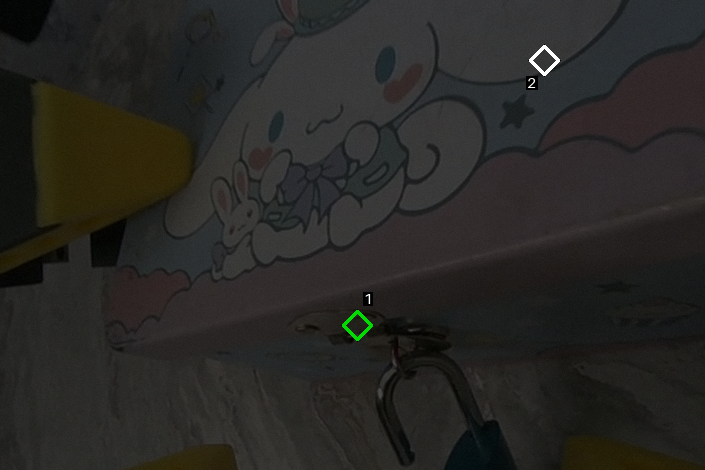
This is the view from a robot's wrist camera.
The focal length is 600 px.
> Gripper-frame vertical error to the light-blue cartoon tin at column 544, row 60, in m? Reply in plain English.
0.059 metres up.
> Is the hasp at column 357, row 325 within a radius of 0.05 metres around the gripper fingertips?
yes
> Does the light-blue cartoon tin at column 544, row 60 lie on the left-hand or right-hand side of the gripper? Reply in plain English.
For the light-blue cartoon tin at column 544, row 60, it's right.
